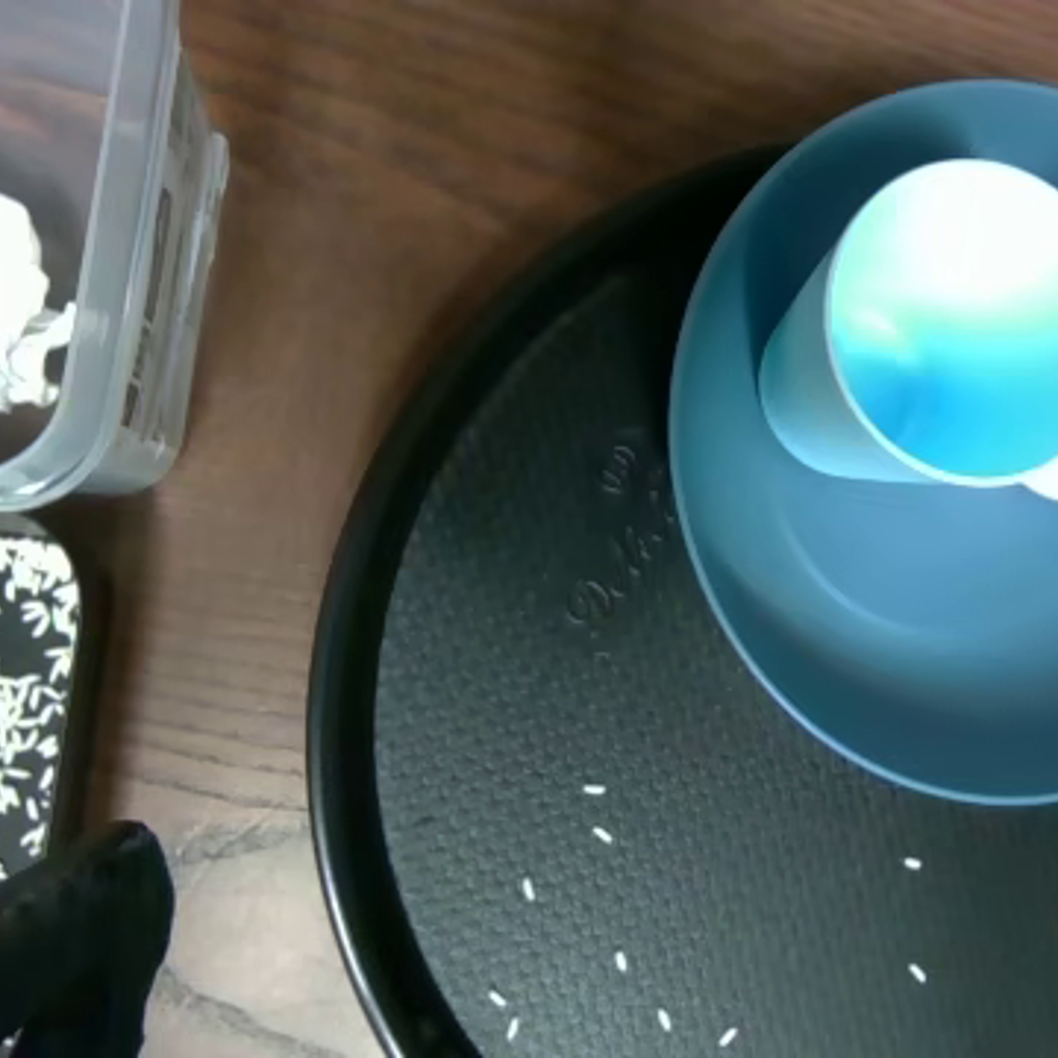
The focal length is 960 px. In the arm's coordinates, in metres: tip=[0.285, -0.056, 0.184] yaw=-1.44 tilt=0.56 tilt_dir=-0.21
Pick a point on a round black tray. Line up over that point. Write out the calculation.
Round black tray: pixel (533, 677)
Where the gripper would land: (488, 686)
Offset right in the picture ≈ 0.014 m
Offset up in the picture ≈ 0.003 m
Picture right, in the arm's axes = (cos(yaw), sin(yaw)) = (cos(-1.44), sin(-1.44)) = (0.130, -0.991)
Picture up, in the arm's axes = (-sin(yaw), cos(yaw)) = (0.991, 0.130)
Move = offset right × picture right + offset up × picture up = 0.014 × (0.130, -0.991) + 0.003 × (0.991, 0.130) = (0.005, -0.013) m
Goal = tip + move = (0.285, -0.056) + (0.005, -0.013) = (0.290, -0.069) m
Distance to move = √(0.005² + (-0.013)²) = 0.014 m
Lined up already (within 0.02 m)? 0.014 < 0.02, so yes
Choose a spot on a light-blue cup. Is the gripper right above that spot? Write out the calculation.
Light-blue cup: pixel (950, 339)
Where the gripper would land: (488, 686)
Offset right in the picture ≈ 0.123 m
Offset up in the picture ≈ 0.099 m
Picture right, in the arm's axes = (cos(yaw), sin(yaw)) = (cos(-1.44), sin(-1.44)) = (0.130, -0.991)
Picture up, in the arm's axes = (-sin(yaw), cos(yaw)) = (0.991, 0.130)
Move = offset right × picture right + offset up × picture up = 0.123 × (0.130, -0.991) + 0.099 × (0.991, 0.130) = (0.114, -0.109) m
Goal = tip + move = (0.285, -0.056) + (0.114, -0.109) = (0.399, -0.165) m
Distance to move = √(0.114² + (-0.109)²) = 0.158 m
Lined up (within 0.02 m)? 0.158 ≥ 0.02, so no
